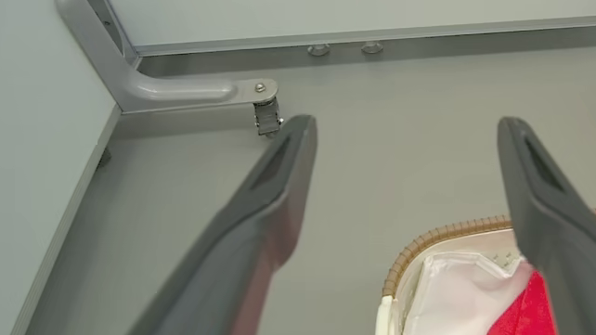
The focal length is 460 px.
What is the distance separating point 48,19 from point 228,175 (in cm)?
27.7

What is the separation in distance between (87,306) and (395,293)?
0.38 m

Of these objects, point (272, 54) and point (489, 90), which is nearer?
point (489, 90)

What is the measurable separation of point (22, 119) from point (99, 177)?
0.22 metres

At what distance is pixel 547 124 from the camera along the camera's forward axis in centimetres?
61.1

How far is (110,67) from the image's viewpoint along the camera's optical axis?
61.3cm

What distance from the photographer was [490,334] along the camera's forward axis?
1.301 feet

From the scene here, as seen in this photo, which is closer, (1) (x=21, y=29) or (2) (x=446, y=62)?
(1) (x=21, y=29)

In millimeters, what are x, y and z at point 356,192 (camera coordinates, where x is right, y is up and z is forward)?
(78, -32, 605)

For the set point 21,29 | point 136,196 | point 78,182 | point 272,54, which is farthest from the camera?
point 272,54

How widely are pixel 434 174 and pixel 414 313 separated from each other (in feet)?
0.80

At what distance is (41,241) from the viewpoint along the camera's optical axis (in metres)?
0.52

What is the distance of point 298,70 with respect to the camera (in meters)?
0.78

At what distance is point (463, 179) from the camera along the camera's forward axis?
1.919 feet

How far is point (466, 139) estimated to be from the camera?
0.62 metres

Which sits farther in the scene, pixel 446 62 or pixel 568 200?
pixel 446 62

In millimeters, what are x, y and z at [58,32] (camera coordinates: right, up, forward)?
(-261, 152, 543)

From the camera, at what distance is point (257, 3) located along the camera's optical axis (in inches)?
26.27

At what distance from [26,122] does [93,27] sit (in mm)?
141

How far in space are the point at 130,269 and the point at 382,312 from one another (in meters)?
0.36

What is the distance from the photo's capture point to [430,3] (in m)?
0.65

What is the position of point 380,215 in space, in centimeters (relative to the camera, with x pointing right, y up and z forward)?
(10.5, -6.0, 57.7)

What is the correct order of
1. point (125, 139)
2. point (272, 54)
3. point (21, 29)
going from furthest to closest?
1. point (272, 54)
2. point (125, 139)
3. point (21, 29)
